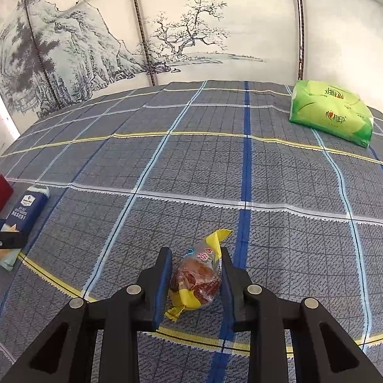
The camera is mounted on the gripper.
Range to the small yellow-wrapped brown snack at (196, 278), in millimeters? 87 millimeters
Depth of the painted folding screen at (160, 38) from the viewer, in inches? 18.7 inches
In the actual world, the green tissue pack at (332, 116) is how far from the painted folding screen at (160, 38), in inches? 22.2 inches
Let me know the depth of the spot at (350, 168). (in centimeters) 17.0 centimeters
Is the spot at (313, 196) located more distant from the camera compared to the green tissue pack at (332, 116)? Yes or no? no
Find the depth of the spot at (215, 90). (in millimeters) 378 millimeters
